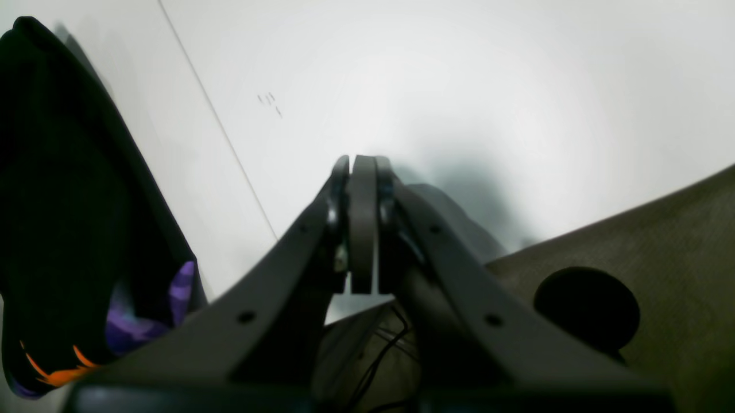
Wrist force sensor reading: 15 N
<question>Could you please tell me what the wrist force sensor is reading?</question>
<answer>15 N</answer>
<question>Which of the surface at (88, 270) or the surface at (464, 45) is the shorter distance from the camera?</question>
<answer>That would be the surface at (464, 45).</answer>
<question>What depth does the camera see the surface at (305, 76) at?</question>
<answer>The surface at (305, 76) sits about 16 centimetres away.</answer>
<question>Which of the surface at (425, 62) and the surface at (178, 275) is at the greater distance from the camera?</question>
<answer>The surface at (178, 275), by depth.</answer>
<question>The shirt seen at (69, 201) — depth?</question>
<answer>Looks like 22 centimetres.</answer>
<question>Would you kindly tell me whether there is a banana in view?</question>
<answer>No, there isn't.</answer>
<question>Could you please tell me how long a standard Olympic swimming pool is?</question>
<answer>50 metres</answer>
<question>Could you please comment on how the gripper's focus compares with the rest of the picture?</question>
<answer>The nearest parts of the gripper look blurry, while the surface beyond is fairly sharp.</answer>
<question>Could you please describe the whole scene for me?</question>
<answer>A dark gripper reaches in from the bottom of the view over a smooth white surface. A black piece of fabric with purple and orange markings lies at the left edge. Beyond the edge of the white surface, a brownish floor, a dark rounded object and a dark cable can be seen.</answer>
